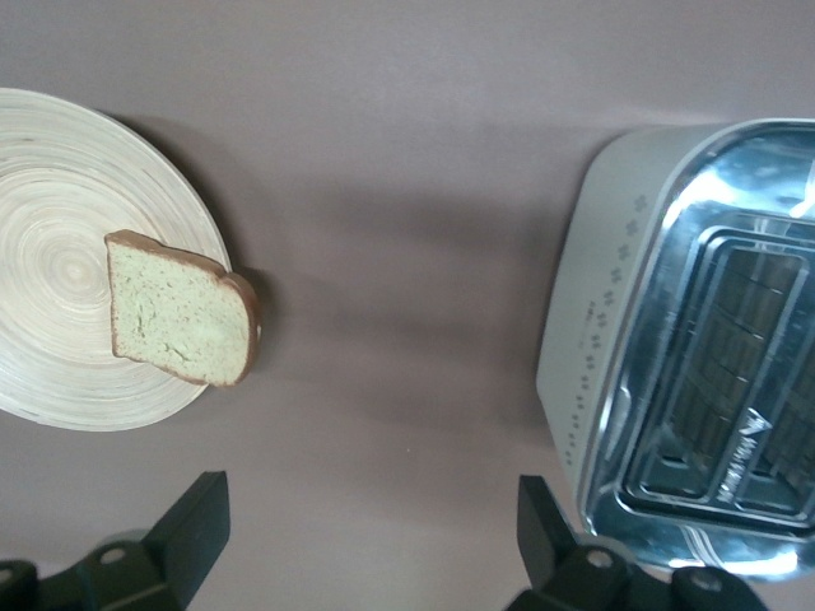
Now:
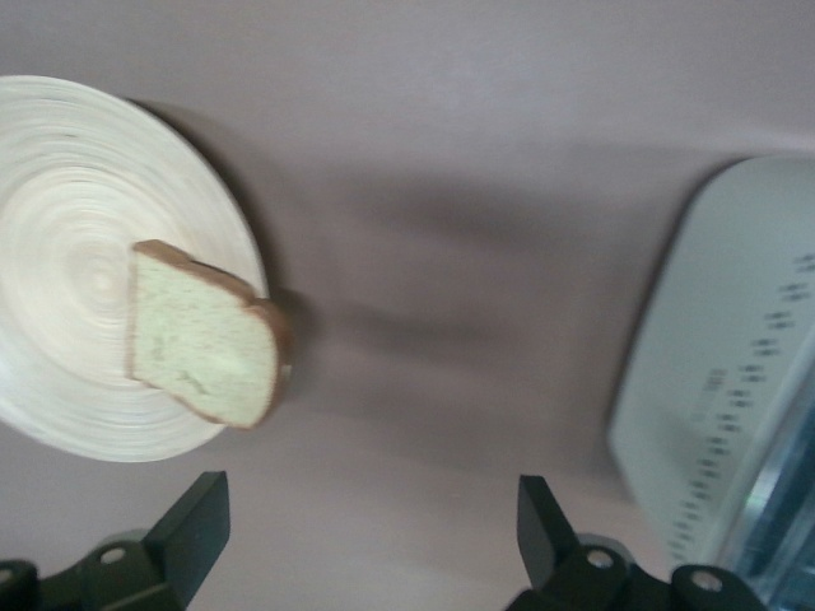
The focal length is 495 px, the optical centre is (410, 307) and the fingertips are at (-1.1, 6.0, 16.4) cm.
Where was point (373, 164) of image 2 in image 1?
[316, 152]
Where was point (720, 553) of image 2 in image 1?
[583, 469]
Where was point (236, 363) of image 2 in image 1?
[213, 330]
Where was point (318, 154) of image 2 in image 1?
[268, 146]
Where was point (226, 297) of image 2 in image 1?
[197, 273]
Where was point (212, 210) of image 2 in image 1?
[172, 198]
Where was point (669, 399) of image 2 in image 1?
[567, 336]
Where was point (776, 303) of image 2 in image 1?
[623, 239]
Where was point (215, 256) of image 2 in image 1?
[182, 239]
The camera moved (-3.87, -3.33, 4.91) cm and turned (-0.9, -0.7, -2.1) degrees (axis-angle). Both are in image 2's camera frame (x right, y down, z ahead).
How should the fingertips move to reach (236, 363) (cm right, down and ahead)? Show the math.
In image 1: (213, 330)
Lens distortion: small
Corrected for the turn = (213, 330) rotated by (0.9, 0.7, 2.1) degrees = (220, 315)
Parallax in y = 315 - 363 = -48 px
Pixels from centre = 315 - 307 = 8 px
Depth = (focal length × move down - pixels from centre × move ahead) / parallax = (495 × (-3.33) - 8 × 4.91) / (-48) = (-1648.35 - 39.28) / (-48) = -1687.63 / (-48) = 35.2 cm
Right of the camera = (x - centre x) × depth / focal length = (236 - 410) × 35.2 / 495 = -12.4 cm
Down from the camera = (y - centre y) × depth / focal length = (363 - 307) × 35.2 / 495 = 4.0 cm
Offset = (right, down, depth) - fingertips = (-12.4, 4.0, 35.2) - (-1.1, 6.0, 16.4) = (-11.3, -2.0, 18.8) cm
Is that point where the fingertips would close? no
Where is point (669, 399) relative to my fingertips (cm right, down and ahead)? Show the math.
In image 1: (567, 336)
Lens distortion: small
Corrected for the turn = (567, 336) rotated by (0.9, 0.7, 2.1) degrees = (573, 334)
Parallax in x = 573 - 669 = -96 px
Pixels from centre = 573 - 410 = 163 px
Depth = (focal length × move right - pixels from centre × move ahead) / parallax = (495 × (-3.87) - 163 × 4.91) / (-96) = (-1915.65 - 800.33) / (-96) = -2715.98 / (-96) = 28.3 cm
Right of the camera = (x - centre x) × depth / focal length = (669 - 410) × 28.3 / 495 = 14.8 cm
Down from the camera = (y - centre y) × depth / focal length = (399 - 307) × 28.3 / 495 = 5.3 cm
Offset = (right, down, depth) - fingertips = (14.8, 5.3, 28.3) - (-1.1, 6.0, 16.4) = (15.9, -0.7, 11.9) cm
Is that point where the fingertips would close? no
